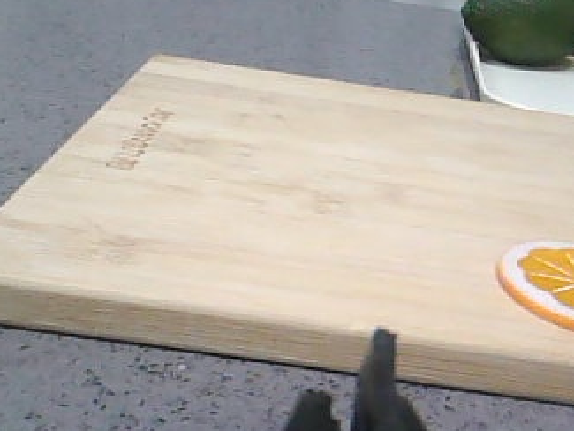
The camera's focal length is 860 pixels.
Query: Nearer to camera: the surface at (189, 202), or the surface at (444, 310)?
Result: surface at (444, 310)
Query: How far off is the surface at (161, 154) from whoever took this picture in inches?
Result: 13.7
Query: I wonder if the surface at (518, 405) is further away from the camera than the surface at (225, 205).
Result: No
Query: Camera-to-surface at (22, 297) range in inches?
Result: 10.1
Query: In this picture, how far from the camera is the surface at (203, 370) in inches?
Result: 9.8
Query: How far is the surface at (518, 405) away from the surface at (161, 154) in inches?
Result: 6.9
